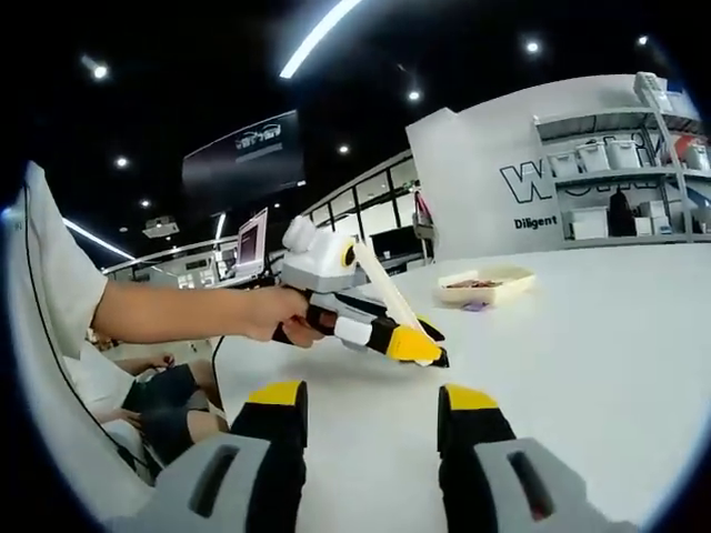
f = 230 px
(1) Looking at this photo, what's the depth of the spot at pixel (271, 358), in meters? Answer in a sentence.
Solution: From the viewpoint of this photo, the spot at pixel (271, 358) is 0.31 meters away.
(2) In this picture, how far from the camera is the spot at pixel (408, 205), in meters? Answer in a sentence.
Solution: Looking through the camera, the spot at pixel (408, 205) is about 3.77 meters away.
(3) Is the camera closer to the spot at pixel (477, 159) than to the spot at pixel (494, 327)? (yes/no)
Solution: No
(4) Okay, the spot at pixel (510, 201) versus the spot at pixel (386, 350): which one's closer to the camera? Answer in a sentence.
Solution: Of the spot at pixel (510, 201) and the spot at pixel (386, 350), the lower depth value goes to the spot at pixel (386, 350).
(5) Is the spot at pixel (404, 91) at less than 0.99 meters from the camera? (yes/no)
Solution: No
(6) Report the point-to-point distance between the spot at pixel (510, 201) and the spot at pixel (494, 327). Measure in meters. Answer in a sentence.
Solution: The vector from the spot at pixel (510, 201) to the spot at pixel (494, 327) has a length of 2.58 meters.
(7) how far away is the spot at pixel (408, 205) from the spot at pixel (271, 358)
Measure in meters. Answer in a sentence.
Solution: The 3D distance between the spot at pixel (271, 358) and the spot at pixel (408, 205) comes to 3.80 meters.
